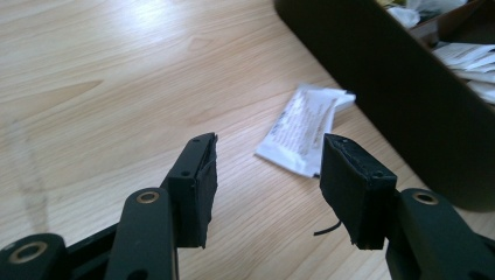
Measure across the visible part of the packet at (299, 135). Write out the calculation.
Real size ≈ 6.0 cm
Endpoints: (284, 167), (322, 88)
Size in the image = √((322 − 284)² + (167 − 88)²) = 88 px
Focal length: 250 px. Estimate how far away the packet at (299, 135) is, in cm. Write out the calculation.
Distance = focal length × real size / size in the image = 250 × 6.0 / 88 = 17.0 cm
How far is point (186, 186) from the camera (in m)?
0.07
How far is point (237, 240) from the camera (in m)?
0.14
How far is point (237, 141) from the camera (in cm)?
16.2
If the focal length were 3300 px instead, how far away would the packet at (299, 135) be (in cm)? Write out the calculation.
Distance = focal length × real size / size in the image = 3300 × 6.0 / 88 = 225.0 cm
